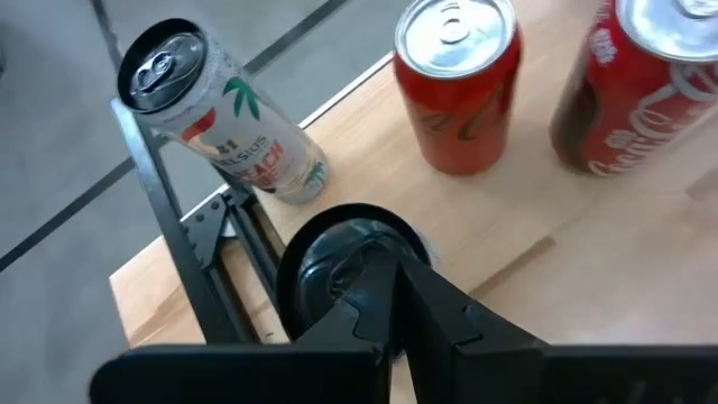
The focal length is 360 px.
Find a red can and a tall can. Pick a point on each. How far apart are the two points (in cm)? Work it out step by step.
Red can: at (457, 38), depth ~ 16.8 cm
Tall can: at (185, 90), depth ~ 16.6 cm
Gap in the image plane ~ 12.8 cm
Depth gap = 16.8 - 16.6 = 0.2 cm
Straight-line distance = sqrt(gap in the image plane**2 + depth gap**2) = sqrt(12.8**2 + 0.2**2) = 12.8 cm
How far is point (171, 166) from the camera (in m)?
1.563
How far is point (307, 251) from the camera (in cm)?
12.9
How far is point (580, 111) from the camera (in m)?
0.197
